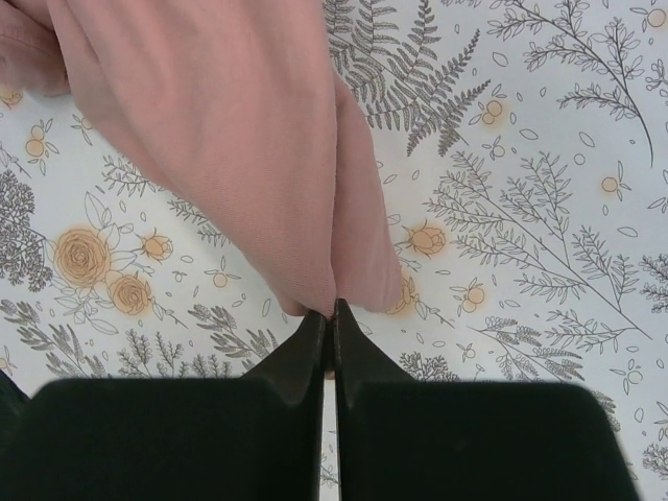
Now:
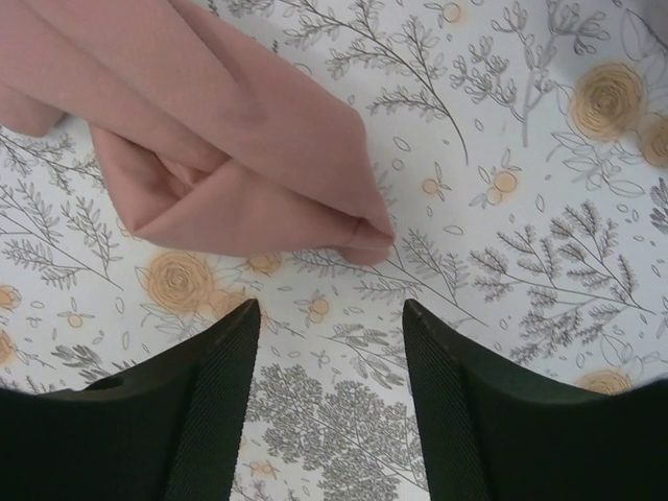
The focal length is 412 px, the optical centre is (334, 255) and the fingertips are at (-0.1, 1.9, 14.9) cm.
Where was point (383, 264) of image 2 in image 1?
[549, 259]
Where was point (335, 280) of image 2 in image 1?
[496, 269]
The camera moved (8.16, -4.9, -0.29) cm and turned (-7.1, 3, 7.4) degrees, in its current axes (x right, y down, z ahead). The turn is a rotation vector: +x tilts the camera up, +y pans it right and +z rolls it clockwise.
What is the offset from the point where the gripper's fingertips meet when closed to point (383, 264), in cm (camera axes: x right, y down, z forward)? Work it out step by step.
Match in image 1: (549, 259)
Lens distortion: small
Corrected for the turn = (549, 259) rotated by (7.1, -3, -7.4) degrees = (520, 182)
Shift in x = 520 − 383 = 137 px
Pixels from centre = 520 − 334 = 186 px
Depth = (focal length × move right − pixels from centre × move ahead) ÷ shift = (412 × 8.16 − 186 × (-0.29)) ÷ 137 = (3361.92 − (-53.94)) ÷ 137 = 3415.86 ÷ 137 = 24.9 cm
Right of the camera = (x − centre x) × depth ÷ focal length = (383 − 334) × 24.9 ÷ 412 = 3.0 cm
Down from the camera = (y − centre y) × depth ÷ focal length = (264 − 255) × 24.9 ÷ 412 = 0.5 cm
Offset = (right, down, depth) − fingertips = (3.0, 0.5, 24.9) − (-0.1, 1.9, 14.9) = (3.1, -1.4, 10.0) cm
Between the fingers? no
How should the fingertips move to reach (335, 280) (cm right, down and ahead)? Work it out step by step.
Match in image 1: (496, 269)
Lens distortion: small
Corrected for the turn = (496, 269) rotated by (7.1, -3, -7.4) degrees = (470, 199)
Shift in x = 470 − 335 = 135 px
Pixels from centre = 470 − 334 = 136 px
Depth = (focal length × move right − pixels from centre × move ahead) ÷ shift = (412 × 8.16 − 136 × (-0.29)) ÷ 135 = (3361.92 − (-39.44)) ÷ 135 = 3401.36 ÷ 135 = 25.2 cm
Right of the camera = (x − centre x) × depth ÷ focal length = (335 − 334) × 25.2 ÷ 412 = 0.1 cm
Down from the camera = (y − centre y) × depth ÷ focal length = (280 − 255) × 25.2 ÷ 412 = 1.5 cm
Offset = (right, down, depth) − fingertips = (0.1, 1.5, 25.2) − (-0.1, 1.9, 14.9) = (0.2, -0.4, 10.3) cm
Between the fingers? no
